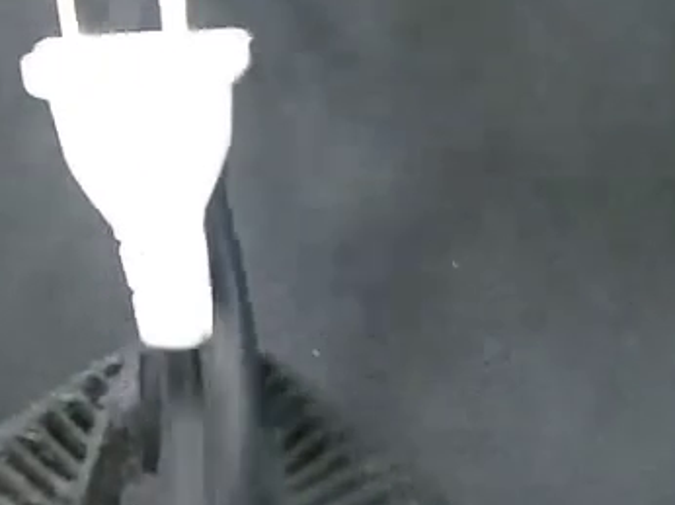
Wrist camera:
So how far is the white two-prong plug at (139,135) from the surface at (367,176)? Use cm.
9 centimeters
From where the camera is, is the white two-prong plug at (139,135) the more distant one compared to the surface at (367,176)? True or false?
false
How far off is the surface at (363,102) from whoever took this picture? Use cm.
18 centimeters
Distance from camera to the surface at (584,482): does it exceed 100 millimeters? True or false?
true
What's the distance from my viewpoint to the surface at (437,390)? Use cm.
19 centimeters
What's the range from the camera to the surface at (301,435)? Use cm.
11 centimeters
